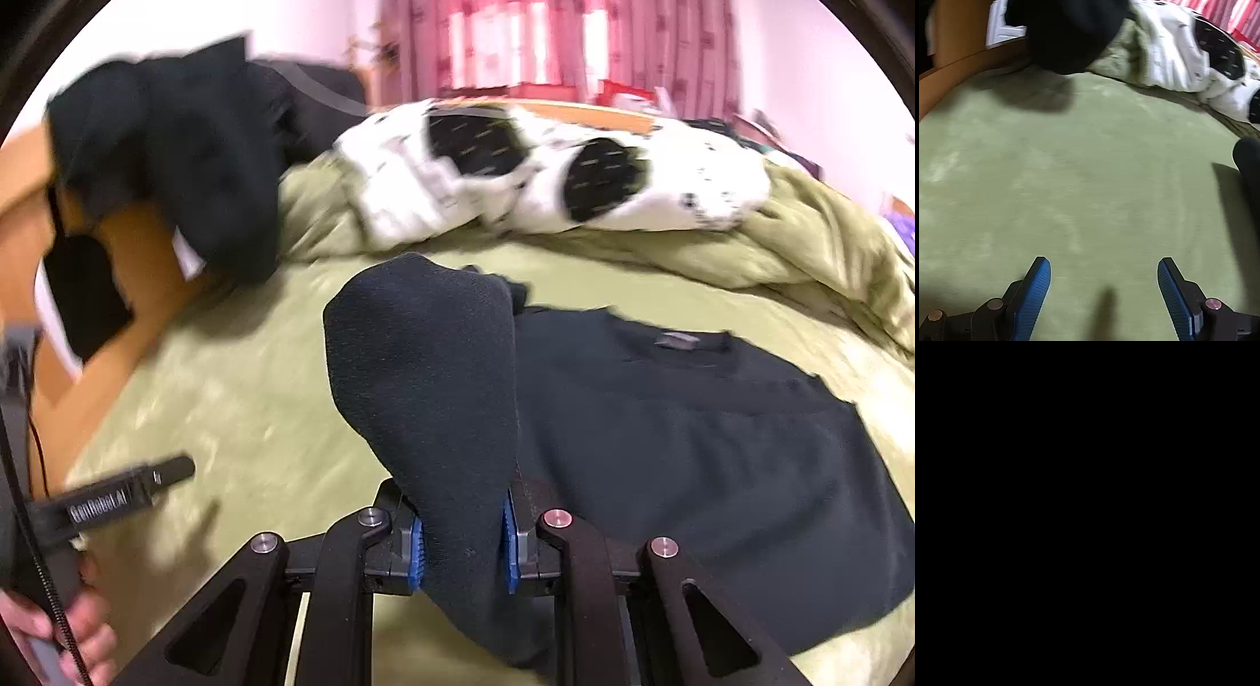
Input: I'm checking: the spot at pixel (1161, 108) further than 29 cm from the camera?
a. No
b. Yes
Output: b
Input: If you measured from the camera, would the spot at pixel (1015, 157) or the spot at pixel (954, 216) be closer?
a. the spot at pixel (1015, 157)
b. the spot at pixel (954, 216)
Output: b
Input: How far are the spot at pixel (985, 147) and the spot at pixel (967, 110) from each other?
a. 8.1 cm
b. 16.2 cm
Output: a
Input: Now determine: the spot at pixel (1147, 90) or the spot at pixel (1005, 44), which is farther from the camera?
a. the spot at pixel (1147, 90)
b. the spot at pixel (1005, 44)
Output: a
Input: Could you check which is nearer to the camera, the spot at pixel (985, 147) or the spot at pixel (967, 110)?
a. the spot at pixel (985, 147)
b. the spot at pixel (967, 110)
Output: a
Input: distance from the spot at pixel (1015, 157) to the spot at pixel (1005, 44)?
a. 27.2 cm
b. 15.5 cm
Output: a
